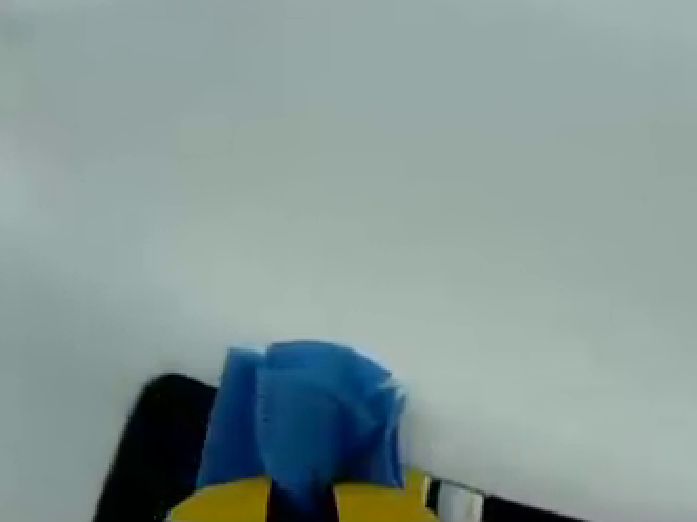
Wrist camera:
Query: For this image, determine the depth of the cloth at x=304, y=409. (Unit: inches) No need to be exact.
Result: Estimated at 4 in.
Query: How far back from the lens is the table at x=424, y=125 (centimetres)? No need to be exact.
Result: Roughly 17 cm from the viewpoint.
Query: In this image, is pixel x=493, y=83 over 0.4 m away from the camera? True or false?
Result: false
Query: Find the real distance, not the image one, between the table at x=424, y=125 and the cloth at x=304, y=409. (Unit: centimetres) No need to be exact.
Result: Approximately 12 cm.
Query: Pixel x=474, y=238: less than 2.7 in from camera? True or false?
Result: false
